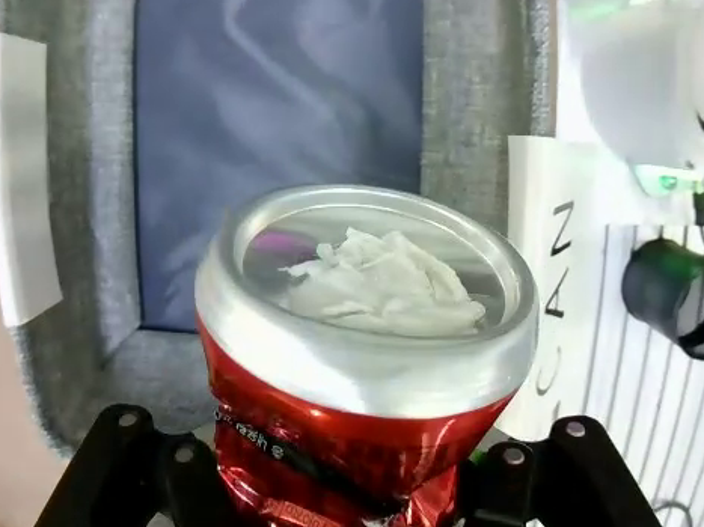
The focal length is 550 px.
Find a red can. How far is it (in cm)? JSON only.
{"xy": [347, 431], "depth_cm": 8.4}
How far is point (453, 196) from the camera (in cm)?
27.4
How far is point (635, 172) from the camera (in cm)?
40.3
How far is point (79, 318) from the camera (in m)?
0.27
